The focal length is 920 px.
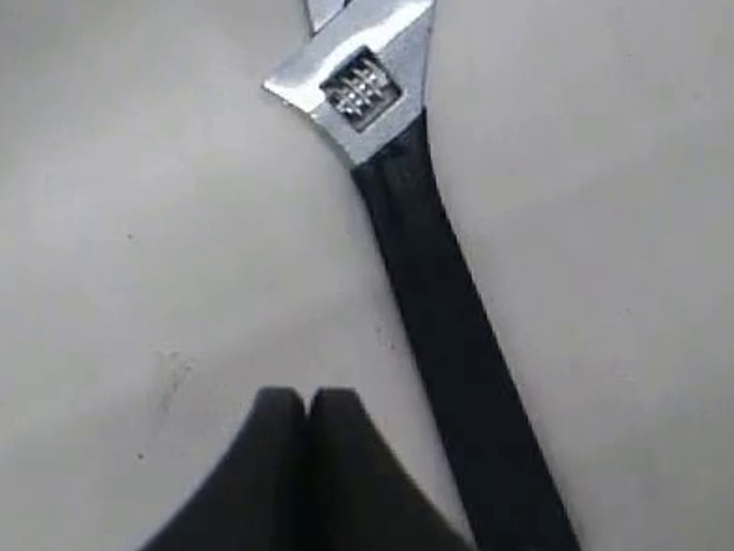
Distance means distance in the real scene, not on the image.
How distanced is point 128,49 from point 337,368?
0.100 metres

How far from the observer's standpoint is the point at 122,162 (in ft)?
0.769

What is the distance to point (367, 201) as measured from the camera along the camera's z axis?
239 mm

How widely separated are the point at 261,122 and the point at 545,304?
8.9 centimetres

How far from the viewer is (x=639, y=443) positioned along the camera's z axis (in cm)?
25.8

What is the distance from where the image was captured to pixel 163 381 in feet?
0.791

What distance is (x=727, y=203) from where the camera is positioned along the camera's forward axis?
0.832 ft

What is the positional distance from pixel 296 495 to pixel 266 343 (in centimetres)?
15.2

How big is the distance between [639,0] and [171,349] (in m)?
0.152

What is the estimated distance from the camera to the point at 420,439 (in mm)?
251

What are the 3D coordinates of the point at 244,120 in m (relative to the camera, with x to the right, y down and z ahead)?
(-0.032, -0.040, 0.237)

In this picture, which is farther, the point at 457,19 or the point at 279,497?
the point at 457,19

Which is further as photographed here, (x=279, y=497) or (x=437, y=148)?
(x=437, y=148)

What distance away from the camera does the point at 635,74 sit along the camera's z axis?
248 mm

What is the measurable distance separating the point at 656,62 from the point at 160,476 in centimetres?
17.0

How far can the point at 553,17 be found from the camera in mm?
244

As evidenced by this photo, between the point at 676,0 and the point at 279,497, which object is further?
the point at 676,0

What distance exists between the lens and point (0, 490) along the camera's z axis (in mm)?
239

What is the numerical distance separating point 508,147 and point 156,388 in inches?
4.42

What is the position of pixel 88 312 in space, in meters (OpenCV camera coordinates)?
(-0.073, 0.010, 0.237)

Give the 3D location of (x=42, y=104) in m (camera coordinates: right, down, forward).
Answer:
(-0.084, -0.044, 0.231)
